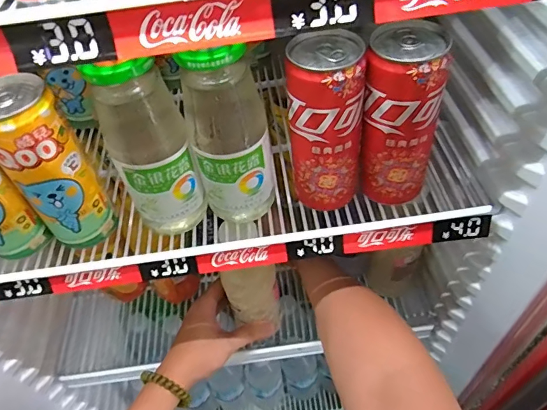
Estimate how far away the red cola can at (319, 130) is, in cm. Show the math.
Endpoints: (324, 30), (324, 211)
Actual size: about 14.4 cm
Apparent size = 211 - 30 = 181 px
Focal length: about 430 px
Depth = focal length * actual size / apparent size = 430 * 14.4 / 181 = 34.2 cm
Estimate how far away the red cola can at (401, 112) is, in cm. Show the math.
Endpoints: (412, 19), (391, 204)
Actual size: about 14.7 cm
Apparent size = sqrt((412 - 391)^2 + (204 - 19)^2) = 186 px
Depth = focal length * actual size / apparent size = 430 * 14.7 / 186 = 34.0 cm
